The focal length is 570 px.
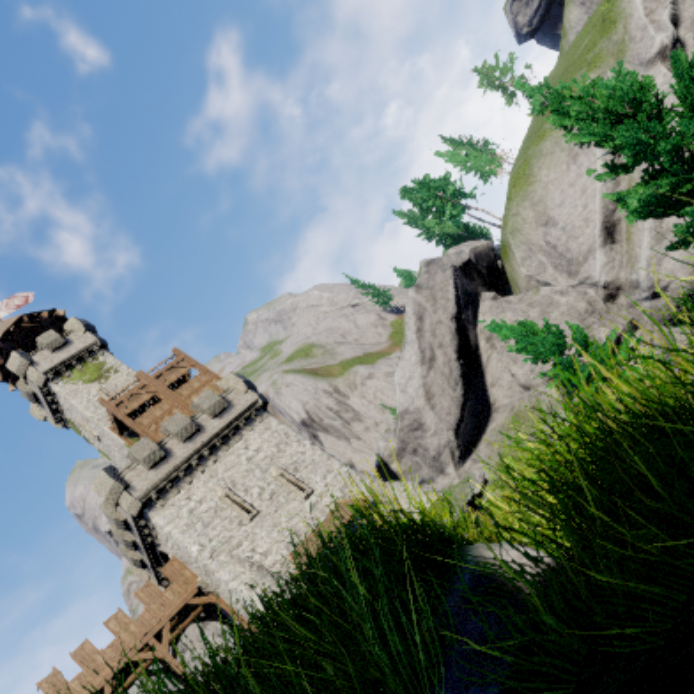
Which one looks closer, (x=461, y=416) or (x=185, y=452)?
(x=185, y=452)

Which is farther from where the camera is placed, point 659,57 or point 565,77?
point 565,77

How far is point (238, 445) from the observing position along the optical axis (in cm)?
3376

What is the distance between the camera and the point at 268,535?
29473 millimetres

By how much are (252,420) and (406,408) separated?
1164cm

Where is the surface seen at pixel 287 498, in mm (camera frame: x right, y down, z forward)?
(-3442, 8751, 31310)

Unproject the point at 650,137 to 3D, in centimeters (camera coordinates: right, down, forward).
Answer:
(652, -442, 1327)

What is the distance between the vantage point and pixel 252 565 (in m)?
28.1

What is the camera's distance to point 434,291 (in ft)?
140

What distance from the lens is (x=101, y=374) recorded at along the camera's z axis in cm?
4128

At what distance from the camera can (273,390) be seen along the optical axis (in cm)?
6933

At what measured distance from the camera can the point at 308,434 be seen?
6537cm

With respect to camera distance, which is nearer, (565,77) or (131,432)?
(131,432)

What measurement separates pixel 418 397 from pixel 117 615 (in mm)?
23576

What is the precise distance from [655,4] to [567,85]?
31.7 meters

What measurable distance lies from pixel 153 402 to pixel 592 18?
152 ft

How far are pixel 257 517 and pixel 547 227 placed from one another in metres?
28.5

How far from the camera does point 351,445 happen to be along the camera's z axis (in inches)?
2422

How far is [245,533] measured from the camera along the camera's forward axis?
29429mm

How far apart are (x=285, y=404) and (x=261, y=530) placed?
124 feet

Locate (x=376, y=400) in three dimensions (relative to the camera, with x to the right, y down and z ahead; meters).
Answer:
(3.03, 6.29, 62.17)

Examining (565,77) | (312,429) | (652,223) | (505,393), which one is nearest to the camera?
(652,223)

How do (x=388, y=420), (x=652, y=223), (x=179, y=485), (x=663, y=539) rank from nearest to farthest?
(x=663, y=539) < (x=179, y=485) < (x=652, y=223) < (x=388, y=420)
